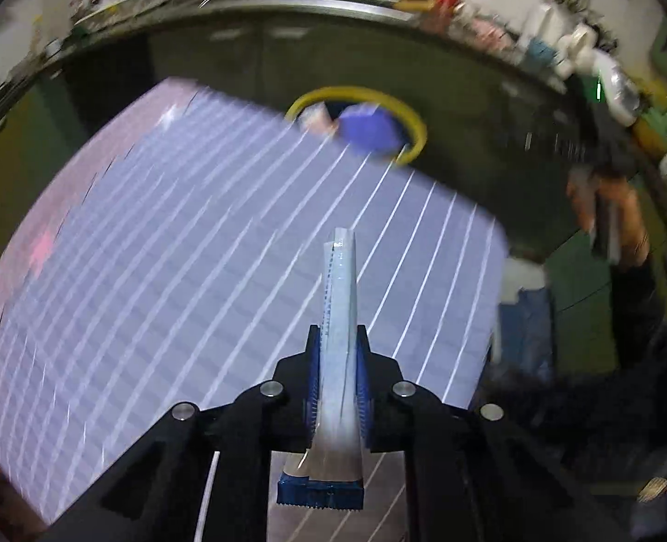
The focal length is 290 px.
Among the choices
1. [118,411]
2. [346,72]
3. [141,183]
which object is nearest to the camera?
[118,411]

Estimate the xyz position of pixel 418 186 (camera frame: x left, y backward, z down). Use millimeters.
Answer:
(-96, -302, -96)

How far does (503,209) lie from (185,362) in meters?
1.09

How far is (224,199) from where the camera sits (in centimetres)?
26.7

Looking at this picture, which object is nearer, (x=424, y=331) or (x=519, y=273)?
(x=424, y=331)

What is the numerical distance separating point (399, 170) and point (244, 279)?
211mm

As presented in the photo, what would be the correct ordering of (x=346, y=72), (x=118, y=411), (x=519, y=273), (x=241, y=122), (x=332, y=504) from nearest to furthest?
(x=332, y=504)
(x=118, y=411)
(x=241, y=122)
(x=346, y=72)
(x=519, y=273)

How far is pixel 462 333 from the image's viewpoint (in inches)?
9.07

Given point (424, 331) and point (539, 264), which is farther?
point (539, 264)

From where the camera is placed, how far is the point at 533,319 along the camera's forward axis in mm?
1006

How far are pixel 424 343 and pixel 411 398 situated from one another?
0.528 feet

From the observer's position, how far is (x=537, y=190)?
30.85 inches

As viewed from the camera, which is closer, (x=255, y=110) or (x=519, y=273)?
(x=255, y=110)

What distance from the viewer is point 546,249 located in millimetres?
1037

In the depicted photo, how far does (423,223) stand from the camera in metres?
0.28

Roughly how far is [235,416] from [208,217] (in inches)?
9.09

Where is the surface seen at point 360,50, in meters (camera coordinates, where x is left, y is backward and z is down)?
(-0.067, -0.543, -0.546)

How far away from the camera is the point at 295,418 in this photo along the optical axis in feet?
0.23

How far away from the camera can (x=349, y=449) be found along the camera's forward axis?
0.08m

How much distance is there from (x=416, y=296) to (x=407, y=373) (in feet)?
0.22

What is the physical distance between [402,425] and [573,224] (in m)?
1.27

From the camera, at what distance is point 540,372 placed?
2.945ft

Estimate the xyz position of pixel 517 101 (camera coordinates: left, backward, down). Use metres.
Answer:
(-0.496, -0.541, -0.453)
